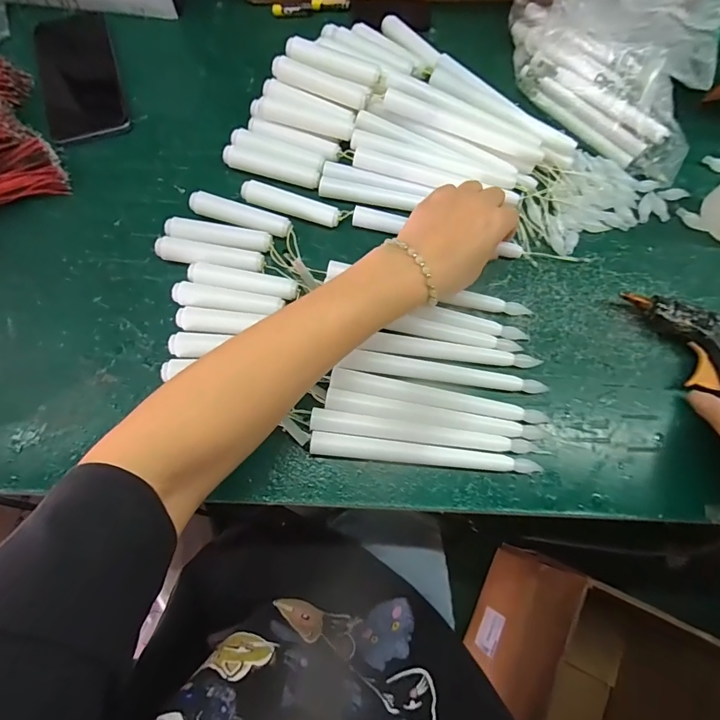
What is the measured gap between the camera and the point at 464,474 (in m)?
0.32

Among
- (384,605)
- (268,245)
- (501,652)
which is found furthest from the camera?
(501,652)

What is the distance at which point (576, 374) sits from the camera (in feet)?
1.12

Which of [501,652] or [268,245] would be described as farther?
[501,652]

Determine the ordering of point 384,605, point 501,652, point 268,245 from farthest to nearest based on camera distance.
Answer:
1. point 501,652
2. point 384,605
3. point 268,245

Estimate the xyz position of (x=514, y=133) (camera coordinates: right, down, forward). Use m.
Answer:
(0.137, -0.202, 0.372)

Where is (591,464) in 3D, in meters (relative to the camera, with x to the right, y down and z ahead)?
(0.178, 0.080, 0.322)

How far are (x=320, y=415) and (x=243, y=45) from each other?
39.8 centimetres

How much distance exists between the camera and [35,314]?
0.35m

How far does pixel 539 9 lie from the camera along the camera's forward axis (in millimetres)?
424

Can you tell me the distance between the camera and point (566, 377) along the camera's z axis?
0.34 m

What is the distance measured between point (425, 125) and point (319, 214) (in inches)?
4.97

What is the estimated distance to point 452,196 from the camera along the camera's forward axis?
0.31 metres

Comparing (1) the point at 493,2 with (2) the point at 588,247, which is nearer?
(2) the point at 588,247

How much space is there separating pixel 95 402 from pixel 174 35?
38.4 cm

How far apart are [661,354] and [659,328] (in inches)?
0.96

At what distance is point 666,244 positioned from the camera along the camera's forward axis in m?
0.38

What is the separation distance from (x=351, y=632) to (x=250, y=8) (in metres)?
0.65

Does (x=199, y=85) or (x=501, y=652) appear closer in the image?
(x=199, y=85)

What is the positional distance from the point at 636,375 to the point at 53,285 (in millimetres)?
495

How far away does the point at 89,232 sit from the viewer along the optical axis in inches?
14.49

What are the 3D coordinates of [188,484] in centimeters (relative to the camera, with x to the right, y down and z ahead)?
(-9.4, 6.8, 22.9)

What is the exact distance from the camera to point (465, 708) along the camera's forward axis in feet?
0.98
